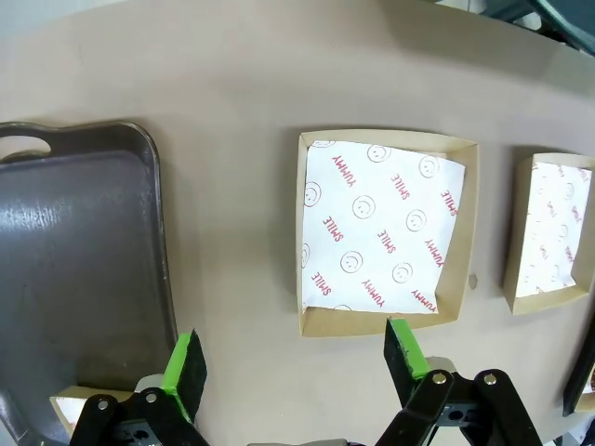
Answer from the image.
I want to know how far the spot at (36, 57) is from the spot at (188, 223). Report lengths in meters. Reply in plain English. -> Measured point to point, the spot at (36, 57) and the spot at (188, 223) are 0.204m apart.
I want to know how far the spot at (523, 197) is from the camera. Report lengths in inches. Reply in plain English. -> In camera coordinates, the spot at (523, 197) has a depth of 9.5in.
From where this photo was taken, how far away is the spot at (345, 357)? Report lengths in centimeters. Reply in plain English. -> From where the picture was taken, the spot at (345, 357) is about 27.8cm away.
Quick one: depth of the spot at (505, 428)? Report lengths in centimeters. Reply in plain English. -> The depth of the spot at (505, 428) is 6.5cm.
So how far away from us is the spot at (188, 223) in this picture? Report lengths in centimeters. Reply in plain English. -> From where the picture was taken, the spot at (188, 223) is about 24.0cm away.
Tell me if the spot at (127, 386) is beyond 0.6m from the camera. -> Nope.
